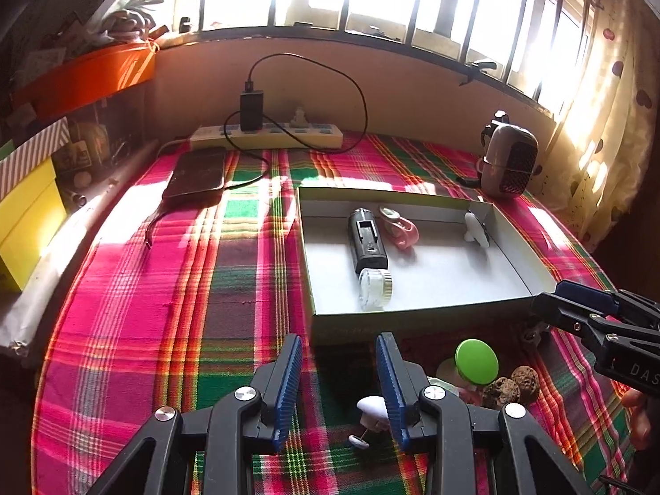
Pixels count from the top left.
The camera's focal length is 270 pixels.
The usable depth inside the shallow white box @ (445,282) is 34 millimetres.
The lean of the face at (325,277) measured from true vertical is 88 deg.
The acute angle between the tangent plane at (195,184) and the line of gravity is 89 deg.
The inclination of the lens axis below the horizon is 40 deg.
